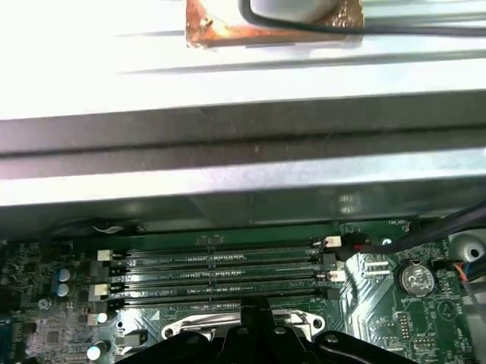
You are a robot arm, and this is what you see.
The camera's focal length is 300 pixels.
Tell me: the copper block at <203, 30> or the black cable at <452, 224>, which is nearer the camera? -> black cable
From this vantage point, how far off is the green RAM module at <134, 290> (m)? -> 0.194
